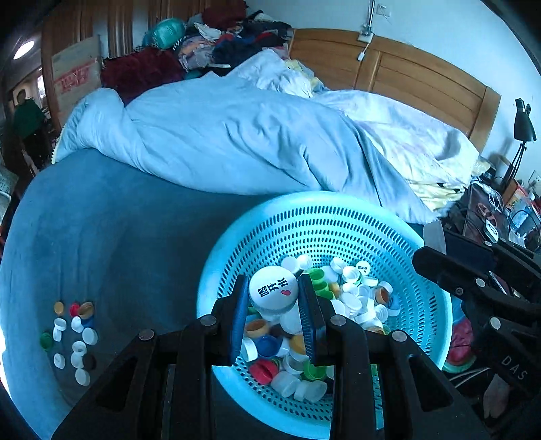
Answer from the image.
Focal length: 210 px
What is the direct line distance between the spot at pixel (126, 339) and the light-blue perforated plastic basket @ (304, 220)? Round it. Reply in plain English.
Roughly 14 inches.
What's nearer the camera in this picture, the dark blue bed cover @ (111, 237) or the red heart @ (285, 292)? Reply in plain English.
The nearer one is the red heart.
What distance is the light-blue perforated plastic basket @ (304, 220) from the camera at? Round it. Reply in plain English.
14 inches, roughly.
